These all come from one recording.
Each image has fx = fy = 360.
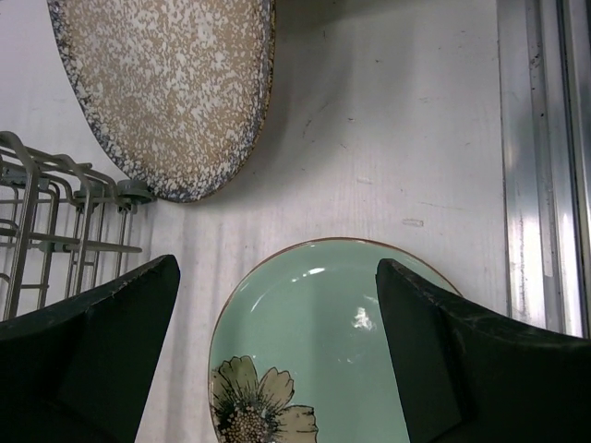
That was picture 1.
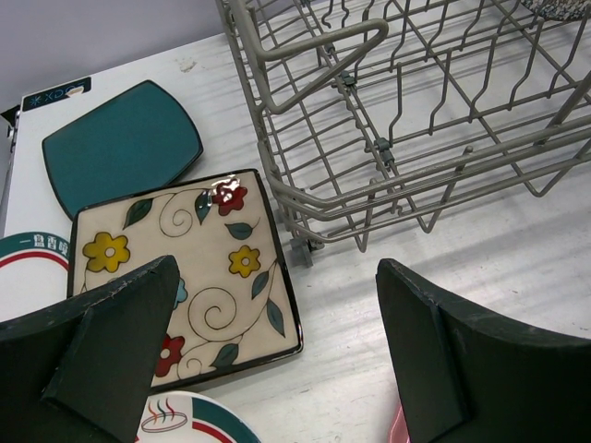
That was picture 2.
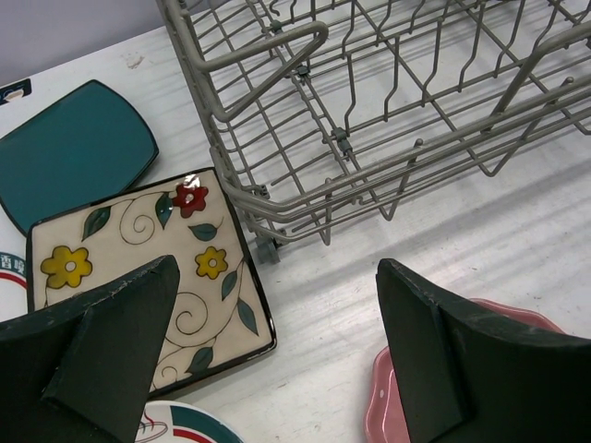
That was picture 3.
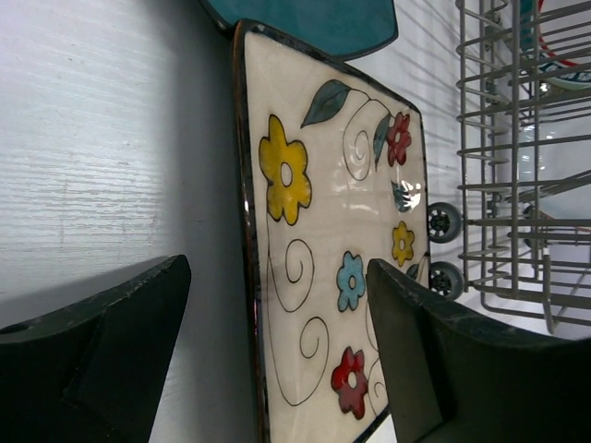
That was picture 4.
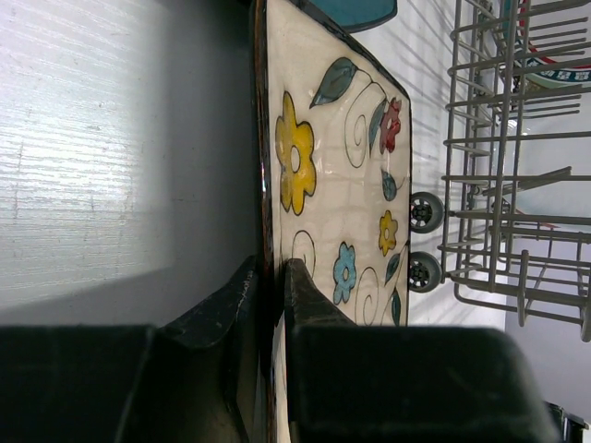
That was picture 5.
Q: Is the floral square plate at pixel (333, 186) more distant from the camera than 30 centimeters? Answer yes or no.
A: No.
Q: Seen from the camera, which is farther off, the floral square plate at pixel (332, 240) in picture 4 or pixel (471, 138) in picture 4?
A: Pixel (471, 138) in picture 4.
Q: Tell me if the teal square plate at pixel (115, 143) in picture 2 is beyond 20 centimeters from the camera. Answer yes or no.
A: Yes.
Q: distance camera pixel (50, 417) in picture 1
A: About 7.4 centimeters.
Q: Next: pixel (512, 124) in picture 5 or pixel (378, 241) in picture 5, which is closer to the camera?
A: Pixel (378, 241) in picture 5.
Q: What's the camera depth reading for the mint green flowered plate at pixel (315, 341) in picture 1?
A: About 26.2 centimeters.
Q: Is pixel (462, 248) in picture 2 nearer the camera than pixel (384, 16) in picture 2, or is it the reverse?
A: Pixel (462, 248) in picture 2.
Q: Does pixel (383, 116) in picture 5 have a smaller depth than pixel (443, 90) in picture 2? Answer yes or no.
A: Yes.
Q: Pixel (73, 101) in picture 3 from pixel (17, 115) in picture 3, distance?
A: About 10.4 centimeters.
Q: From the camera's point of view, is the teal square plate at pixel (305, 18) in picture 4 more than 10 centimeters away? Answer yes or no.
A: Yes.
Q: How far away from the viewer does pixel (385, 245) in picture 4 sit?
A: About 25.6 centimeters.
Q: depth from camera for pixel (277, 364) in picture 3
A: About 32.8 centimeters.
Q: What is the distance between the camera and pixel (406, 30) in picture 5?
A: About 31.1 centimeters.
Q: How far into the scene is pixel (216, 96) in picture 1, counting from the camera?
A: About 26.6 centimeters.
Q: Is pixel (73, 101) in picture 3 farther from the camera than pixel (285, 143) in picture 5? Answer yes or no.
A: Yes.
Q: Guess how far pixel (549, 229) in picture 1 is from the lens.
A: About 23.1 centimeters.
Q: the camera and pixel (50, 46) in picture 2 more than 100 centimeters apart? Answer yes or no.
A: No.
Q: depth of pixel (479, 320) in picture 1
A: About 8.1 centimeters.
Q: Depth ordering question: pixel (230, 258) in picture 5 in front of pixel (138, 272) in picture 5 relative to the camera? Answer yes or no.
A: No.
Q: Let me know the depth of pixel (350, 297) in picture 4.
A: About 21.7 centimeters.
